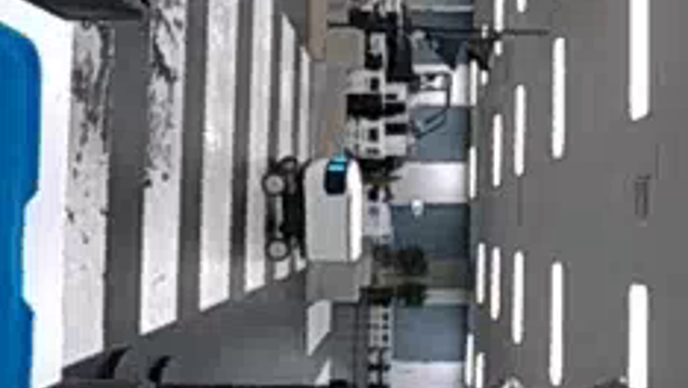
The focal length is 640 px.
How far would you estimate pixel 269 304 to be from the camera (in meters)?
5.03

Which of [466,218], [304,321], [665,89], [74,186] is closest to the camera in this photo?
[74,186]

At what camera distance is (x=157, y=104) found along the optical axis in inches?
110.86

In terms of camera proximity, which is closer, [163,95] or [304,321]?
[163,95]

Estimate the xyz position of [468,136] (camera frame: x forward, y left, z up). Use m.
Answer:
(13.503, -2.690, 1.227)

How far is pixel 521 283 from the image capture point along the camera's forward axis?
8.23 m

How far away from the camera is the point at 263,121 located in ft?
15.55

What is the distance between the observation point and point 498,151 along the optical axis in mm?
10237

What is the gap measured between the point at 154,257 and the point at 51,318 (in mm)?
2198

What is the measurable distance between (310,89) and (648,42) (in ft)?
11.56

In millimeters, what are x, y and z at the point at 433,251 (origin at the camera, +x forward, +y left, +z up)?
(13417, -1920, -1219)

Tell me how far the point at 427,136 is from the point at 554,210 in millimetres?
6898

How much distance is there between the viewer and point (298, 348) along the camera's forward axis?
21.117 feet

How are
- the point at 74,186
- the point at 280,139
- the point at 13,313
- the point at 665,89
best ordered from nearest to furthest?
1. the point at 13,313
2. the point at 74,186
3. the point at 665,89
4. the point at 280,139

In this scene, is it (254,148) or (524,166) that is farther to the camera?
(524,166)

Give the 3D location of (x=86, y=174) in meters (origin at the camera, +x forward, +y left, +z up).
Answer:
(2.246, 0.879, 0.065)

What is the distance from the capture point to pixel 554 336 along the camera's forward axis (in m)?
6.53

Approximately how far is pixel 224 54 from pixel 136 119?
1279 millimetres

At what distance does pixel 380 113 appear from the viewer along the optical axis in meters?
9.82

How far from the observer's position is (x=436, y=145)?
13580mm

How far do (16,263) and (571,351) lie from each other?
614.2 centimetres

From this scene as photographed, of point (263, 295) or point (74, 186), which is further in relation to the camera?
point (263, 295)

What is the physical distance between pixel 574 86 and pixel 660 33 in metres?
2.18
